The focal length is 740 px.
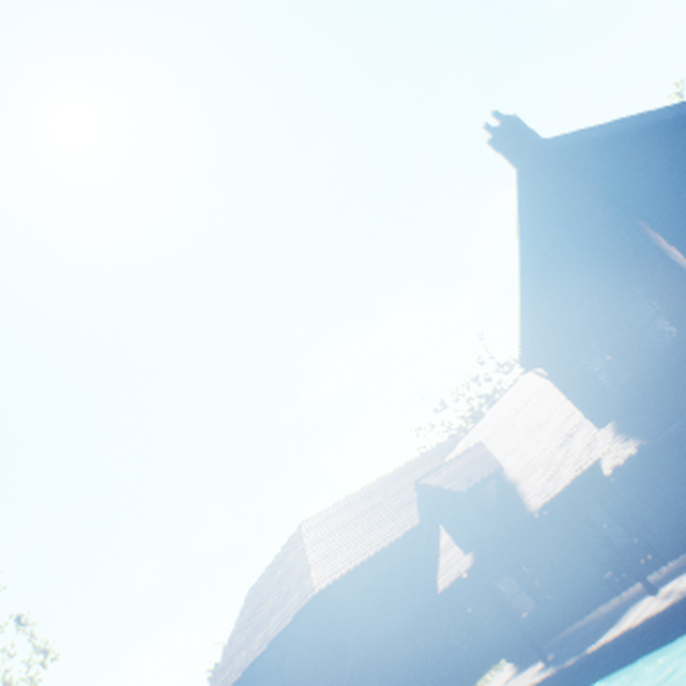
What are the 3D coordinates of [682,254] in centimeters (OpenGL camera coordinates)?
(890, 237, -2026)

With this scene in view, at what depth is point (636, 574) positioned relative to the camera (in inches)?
792

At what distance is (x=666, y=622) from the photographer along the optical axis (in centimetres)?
1784

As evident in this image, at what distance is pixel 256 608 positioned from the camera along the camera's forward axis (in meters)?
45.7

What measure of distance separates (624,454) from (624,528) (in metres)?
3.28

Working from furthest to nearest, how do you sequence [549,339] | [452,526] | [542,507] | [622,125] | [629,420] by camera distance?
1. [452,526]
2. [542,507]
3. [549,339]
4. [629,420]
5. [622,125]

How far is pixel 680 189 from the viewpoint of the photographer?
65.1 ft

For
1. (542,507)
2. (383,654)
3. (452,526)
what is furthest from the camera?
(383,654)

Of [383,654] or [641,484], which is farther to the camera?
[383,654]

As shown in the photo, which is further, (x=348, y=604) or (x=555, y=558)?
(x=348, y=604)

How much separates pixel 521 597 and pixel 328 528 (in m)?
16.8

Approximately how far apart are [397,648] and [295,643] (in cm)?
573

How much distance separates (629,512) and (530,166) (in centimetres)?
1086

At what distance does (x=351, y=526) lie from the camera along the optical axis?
139ft

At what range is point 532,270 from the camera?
76.6 feet

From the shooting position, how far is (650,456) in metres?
22.4

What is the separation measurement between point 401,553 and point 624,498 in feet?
59.4

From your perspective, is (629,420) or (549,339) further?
(549,339)

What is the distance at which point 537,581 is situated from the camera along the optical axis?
26525mm

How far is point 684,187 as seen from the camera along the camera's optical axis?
64.8 ft

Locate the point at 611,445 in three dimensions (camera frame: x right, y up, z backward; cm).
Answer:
(778, -298, -2245)

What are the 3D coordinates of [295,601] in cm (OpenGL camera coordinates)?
(-253, -1321, -3797)

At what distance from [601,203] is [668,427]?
20.5 ft
